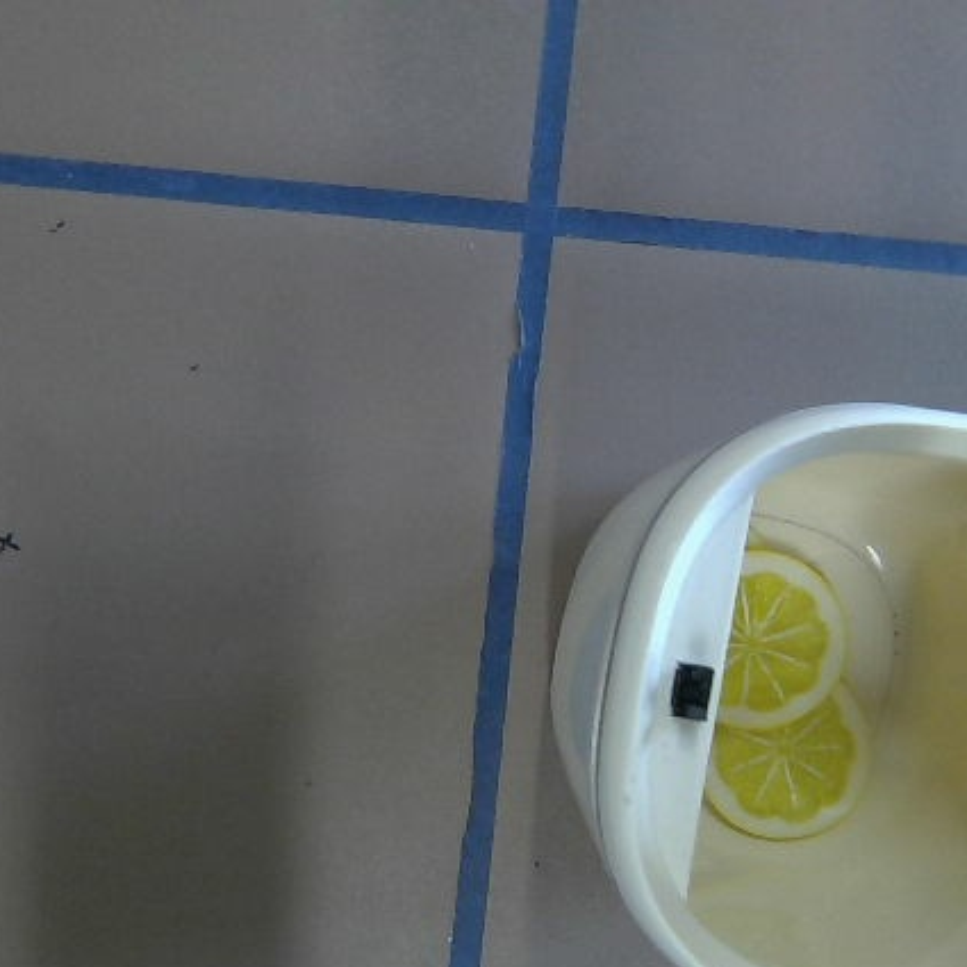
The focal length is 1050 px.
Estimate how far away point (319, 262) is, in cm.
35.3
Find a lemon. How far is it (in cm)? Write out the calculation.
Pixel: (788, 626)
Edges: (774, 725), (800, 563)
Size in pixels = √((800 − 774)² + (725 − 563)²) = 164 px
Physical size ≈ 5.5 cm
Depth = focal length × physical size / size in pixels = 1050 × 5.5 / 164 = 35.2 cm
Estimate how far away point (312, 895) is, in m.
0.356
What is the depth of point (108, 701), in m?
0.355
